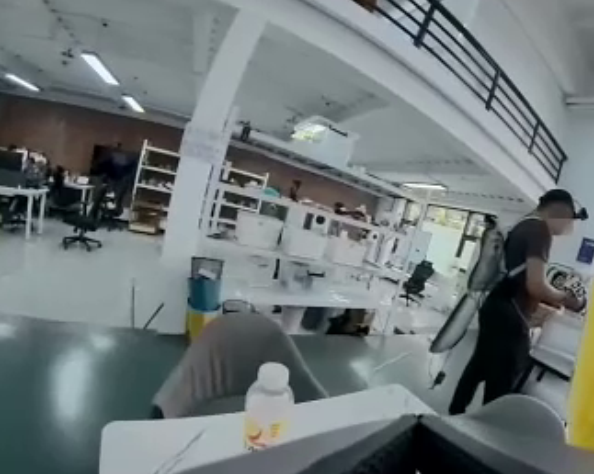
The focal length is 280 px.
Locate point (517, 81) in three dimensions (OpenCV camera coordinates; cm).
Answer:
(283.8, -240.4, 291.3)

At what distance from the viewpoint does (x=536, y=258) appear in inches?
40.84

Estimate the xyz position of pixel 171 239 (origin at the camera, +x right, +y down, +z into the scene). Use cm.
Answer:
(-85.0, 0.5, 199.9)

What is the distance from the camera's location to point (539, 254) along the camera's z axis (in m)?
1.036

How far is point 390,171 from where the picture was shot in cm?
551.3

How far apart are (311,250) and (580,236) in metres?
4.389

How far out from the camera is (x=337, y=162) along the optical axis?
2370 mm

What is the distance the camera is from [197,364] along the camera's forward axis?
0.790 meters

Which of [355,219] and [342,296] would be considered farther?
[342,296]

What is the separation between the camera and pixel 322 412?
21.54 inches

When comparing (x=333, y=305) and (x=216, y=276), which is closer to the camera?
(x=216, y=276)

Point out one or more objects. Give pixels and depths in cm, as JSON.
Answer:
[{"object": "bottle", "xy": [265, 408], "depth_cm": 34.4}]

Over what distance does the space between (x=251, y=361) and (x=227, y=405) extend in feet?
0.554

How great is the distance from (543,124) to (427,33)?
2514 mm

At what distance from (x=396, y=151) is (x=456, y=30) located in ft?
7.651

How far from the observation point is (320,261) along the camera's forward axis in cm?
242.0

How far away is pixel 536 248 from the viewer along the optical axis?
1.054m

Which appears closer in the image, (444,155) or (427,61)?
(427,61)
